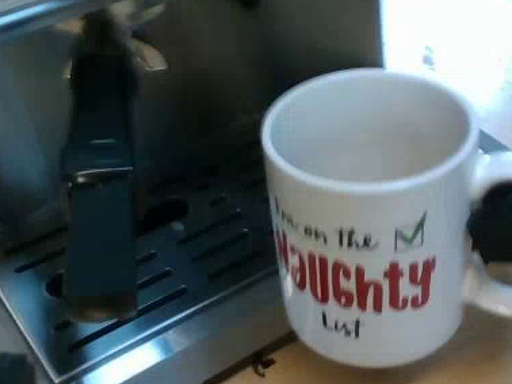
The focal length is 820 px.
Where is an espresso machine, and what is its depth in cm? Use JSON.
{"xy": [76, 42], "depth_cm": 32.2}
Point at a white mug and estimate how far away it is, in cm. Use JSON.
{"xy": [379, 171], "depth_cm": 35.7}
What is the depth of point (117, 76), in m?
0.306
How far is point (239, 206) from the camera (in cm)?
46.1
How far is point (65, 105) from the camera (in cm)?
41.9
